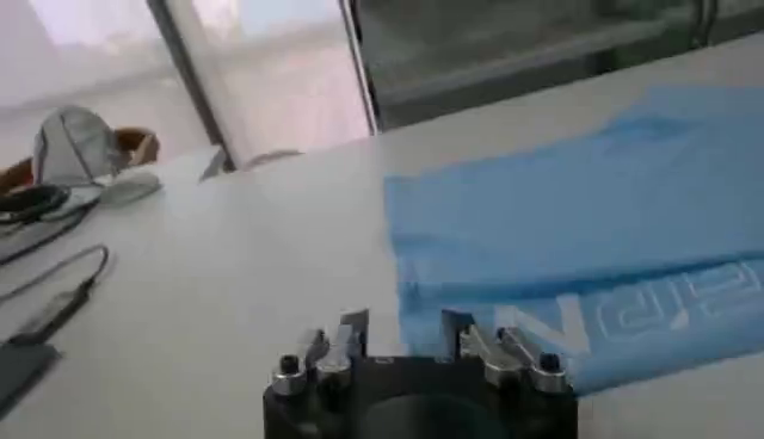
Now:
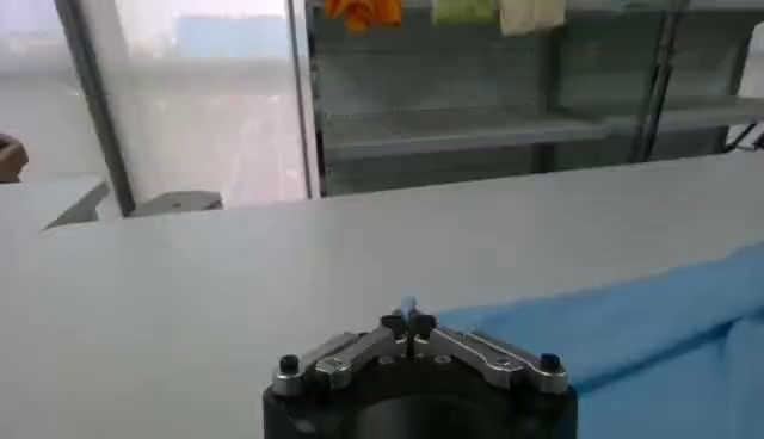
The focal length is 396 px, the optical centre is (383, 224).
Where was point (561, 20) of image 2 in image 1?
out of view
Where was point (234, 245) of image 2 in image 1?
[312, 175]
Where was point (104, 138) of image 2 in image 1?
[203, 116]
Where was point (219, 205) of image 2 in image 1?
[299, 154]
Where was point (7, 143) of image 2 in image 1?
[144, 135]
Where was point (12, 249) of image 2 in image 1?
[184, 195]
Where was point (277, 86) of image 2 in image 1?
[333, 45]
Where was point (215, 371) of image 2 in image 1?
[309, 237]
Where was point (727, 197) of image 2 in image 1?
[712, 83]
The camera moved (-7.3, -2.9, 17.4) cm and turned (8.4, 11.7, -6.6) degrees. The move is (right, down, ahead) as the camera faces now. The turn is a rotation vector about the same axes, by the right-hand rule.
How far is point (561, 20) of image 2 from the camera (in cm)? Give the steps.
In image 1: out of view, so can't triangulate
Estimated depth ≈ 106.9 cm
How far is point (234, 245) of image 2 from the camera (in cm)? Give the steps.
In image 1: (312, 175)
Lens distortion: small
With the camera's turn undone = (312, 175) rotated by (-8.4, -11.7, 6.6) degrees = (228, 219)
Disparity in y = 219 - 245 = -26 px
Pixels from centre = 219 - 224 = -5 px
Depth = (focal length · move down - pixels from centre · move ahead) / disparity = (396 · (-2.9) - (-5) · 17.4) / (-26) = (-1148.4 - (-87)) / (-26) = -1061.4 / (-26) = 40.8 cm
